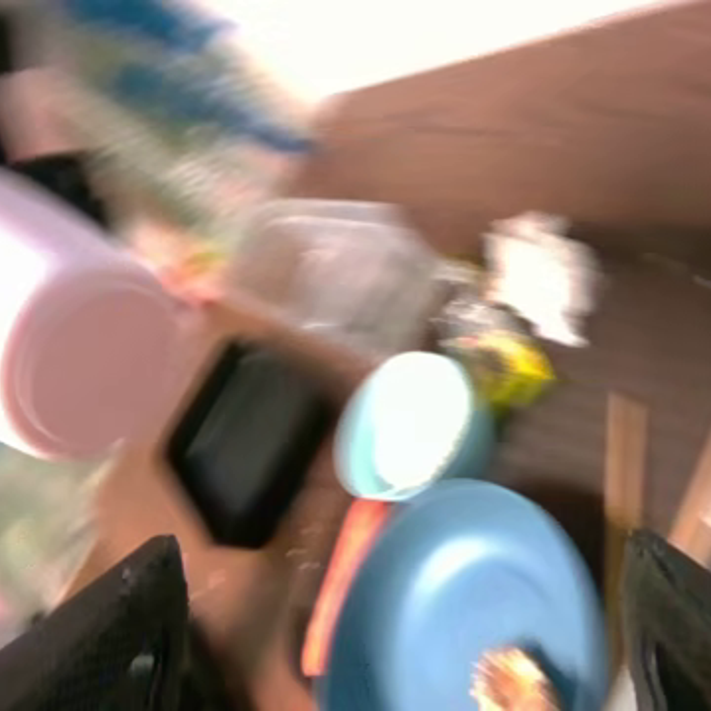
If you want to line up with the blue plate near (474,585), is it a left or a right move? Right.
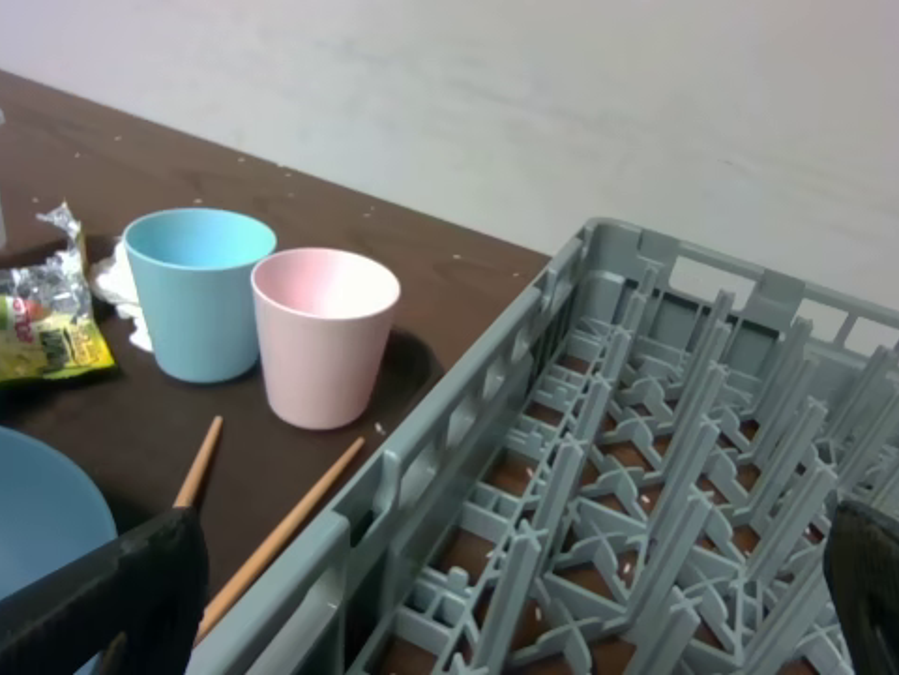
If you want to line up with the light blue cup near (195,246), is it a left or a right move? Left.
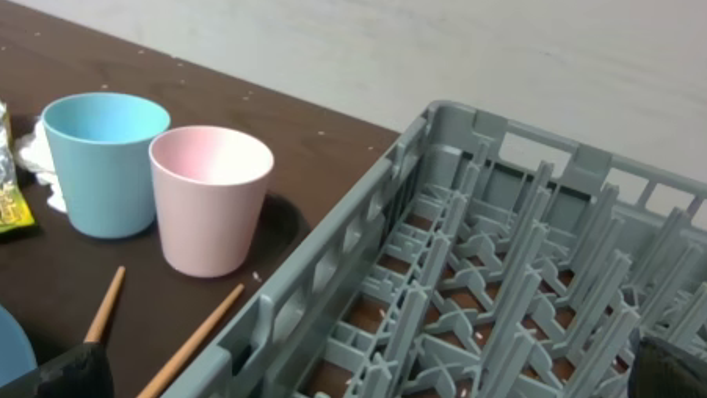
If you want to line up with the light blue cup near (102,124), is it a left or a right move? Left.
